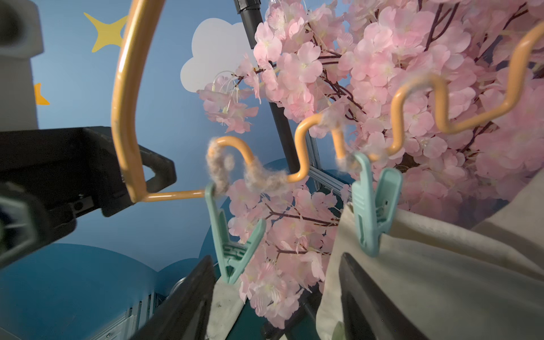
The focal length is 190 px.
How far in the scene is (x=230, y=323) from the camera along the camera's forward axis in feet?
1.66

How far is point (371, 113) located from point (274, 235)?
18.5cm

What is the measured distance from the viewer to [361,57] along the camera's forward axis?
8.37 inches

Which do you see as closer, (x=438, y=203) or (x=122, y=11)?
(x=438, y=203)

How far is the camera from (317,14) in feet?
0.82

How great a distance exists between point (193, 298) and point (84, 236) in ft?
2.29

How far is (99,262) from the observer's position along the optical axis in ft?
1.89

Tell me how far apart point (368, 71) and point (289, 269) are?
23.0 centimetres

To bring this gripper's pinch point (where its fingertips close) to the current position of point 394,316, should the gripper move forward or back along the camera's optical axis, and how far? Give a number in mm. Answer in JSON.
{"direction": "back", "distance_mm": 32}

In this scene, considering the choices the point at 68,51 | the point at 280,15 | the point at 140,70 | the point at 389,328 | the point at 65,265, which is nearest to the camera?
the point at 389,328

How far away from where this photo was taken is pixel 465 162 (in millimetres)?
218

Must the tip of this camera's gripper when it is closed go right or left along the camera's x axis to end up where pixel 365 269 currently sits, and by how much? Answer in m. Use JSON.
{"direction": "right", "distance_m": 0.050}

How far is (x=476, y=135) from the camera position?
0.667 ft

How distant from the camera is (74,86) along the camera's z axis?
465mm

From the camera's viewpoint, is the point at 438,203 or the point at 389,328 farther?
the point at 438,203

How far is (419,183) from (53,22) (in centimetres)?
76.4

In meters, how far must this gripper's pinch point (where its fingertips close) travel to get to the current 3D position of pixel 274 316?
0.15

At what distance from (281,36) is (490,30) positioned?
0.710 ft

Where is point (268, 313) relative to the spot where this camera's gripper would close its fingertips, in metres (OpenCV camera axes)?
(-0.005, 0.107, 0.114)

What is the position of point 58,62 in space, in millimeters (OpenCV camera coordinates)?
(-501, -211, 442)

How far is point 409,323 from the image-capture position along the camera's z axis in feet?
0.20

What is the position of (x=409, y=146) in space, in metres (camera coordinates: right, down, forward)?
(0.166, -0.015, 0.230)

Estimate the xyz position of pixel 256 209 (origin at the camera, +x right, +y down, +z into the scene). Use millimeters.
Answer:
(-19, 57, 234)

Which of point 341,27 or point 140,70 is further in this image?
point 341,27

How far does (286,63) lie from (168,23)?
1.577 ft

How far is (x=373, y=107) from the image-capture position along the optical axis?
0.23 metres

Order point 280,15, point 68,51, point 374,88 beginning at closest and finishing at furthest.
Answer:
point 374,88, point 280,15, point 68,51
